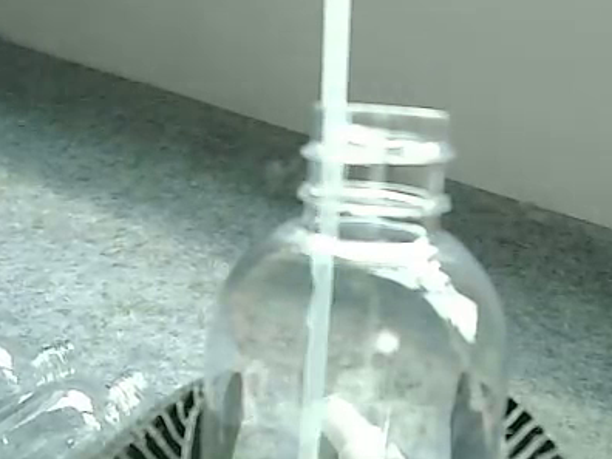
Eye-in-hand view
Depth to the point at 119,377, please. (Unit: metres) -> 0.299m
Depth to the point at 124,164, please. (Unit: metres) -> 0.468m
Depth to the point at 467,210, please. (Unit: metres) -> 0.447m
Depth to the point at 373,300, please. (Unit: metres) -> 0.091m
Depth to the point at 351,16, please. (Unit: metres) -> 0.473m
Depth to the point at 152,98, please. (Unit: metres) -> 0.566m
how far away is the point at 251,427 from the camera in this shot
(Unit: metres) -> 0.094m
